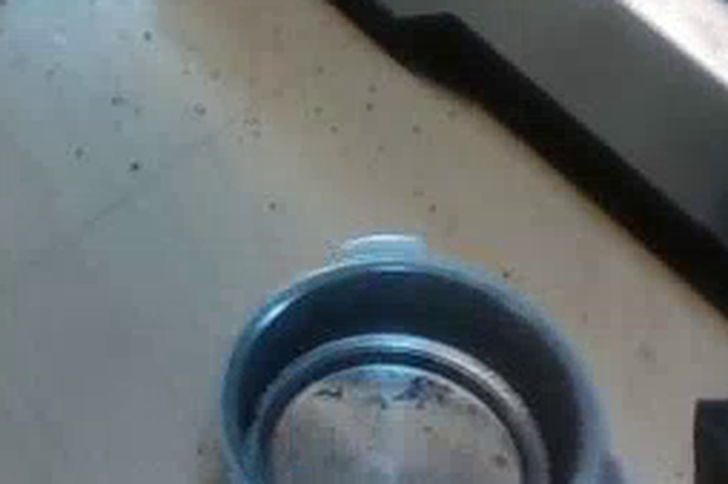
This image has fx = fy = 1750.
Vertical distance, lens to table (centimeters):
27
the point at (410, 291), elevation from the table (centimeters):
3
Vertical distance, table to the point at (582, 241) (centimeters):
0
